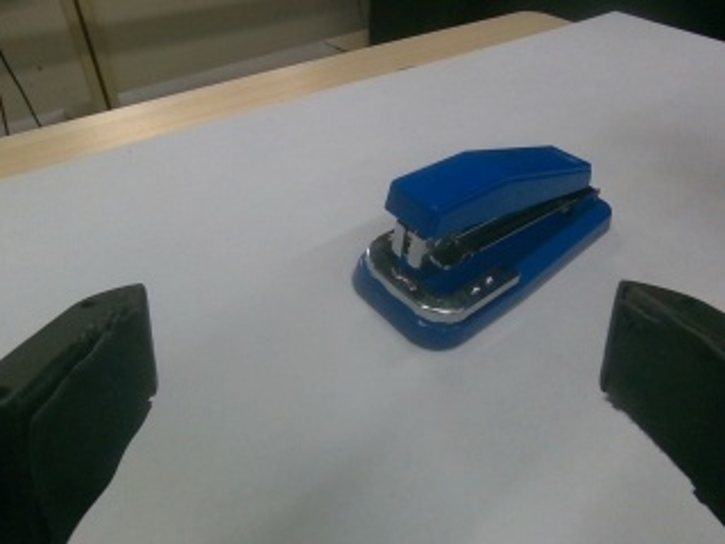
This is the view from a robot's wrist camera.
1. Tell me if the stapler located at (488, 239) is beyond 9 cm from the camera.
Yep
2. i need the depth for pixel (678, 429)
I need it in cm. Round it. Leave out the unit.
8
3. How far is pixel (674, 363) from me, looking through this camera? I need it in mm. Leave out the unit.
80
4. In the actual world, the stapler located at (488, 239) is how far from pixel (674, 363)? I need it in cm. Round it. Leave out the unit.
13
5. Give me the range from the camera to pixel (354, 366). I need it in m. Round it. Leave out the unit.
0.19
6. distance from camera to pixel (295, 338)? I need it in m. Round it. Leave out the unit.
0.19
